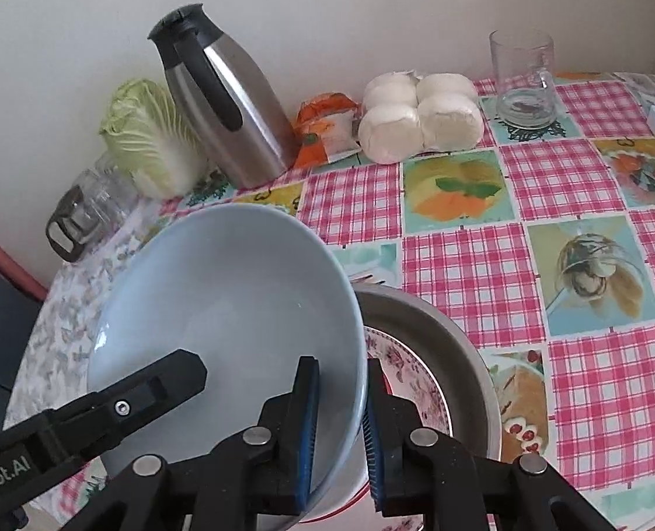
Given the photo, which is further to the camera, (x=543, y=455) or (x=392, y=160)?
(x=392, y=160)

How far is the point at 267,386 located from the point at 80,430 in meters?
0.073

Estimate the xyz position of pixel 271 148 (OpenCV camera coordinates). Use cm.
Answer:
(-7.6, -16.1, 47.0)

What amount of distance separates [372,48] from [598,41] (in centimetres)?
38.9

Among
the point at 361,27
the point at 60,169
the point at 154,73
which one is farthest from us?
the point at 60,169

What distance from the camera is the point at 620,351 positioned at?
20.7 cm

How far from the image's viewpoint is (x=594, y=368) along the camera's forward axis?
212mm

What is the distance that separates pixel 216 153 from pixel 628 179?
521 millimetres

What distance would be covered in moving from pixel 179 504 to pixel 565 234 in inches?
13.74

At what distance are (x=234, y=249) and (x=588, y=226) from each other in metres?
0.318

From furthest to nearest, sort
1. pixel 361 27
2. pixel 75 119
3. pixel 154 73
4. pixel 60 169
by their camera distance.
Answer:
1. pixel 60 169
2. pixel 75 119
3. pixel 154 73
4. pixel 361 27

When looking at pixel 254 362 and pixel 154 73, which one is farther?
pixel 154 73

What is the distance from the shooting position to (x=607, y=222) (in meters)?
0.268

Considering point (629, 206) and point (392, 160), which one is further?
point (392, 160)

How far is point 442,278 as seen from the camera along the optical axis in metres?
0.311

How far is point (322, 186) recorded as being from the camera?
444 mm

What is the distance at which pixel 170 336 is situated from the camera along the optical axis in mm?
147

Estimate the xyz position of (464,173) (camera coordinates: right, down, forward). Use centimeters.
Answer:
(15.1, -10.2, 36.7)

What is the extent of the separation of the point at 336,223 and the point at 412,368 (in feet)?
0.695

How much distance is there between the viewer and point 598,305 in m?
0.236

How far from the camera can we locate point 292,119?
0.557m

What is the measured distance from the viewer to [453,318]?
28.5 centimetres

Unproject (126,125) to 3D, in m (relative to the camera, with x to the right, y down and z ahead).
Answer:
(-0.289, -0.202, 0.429)
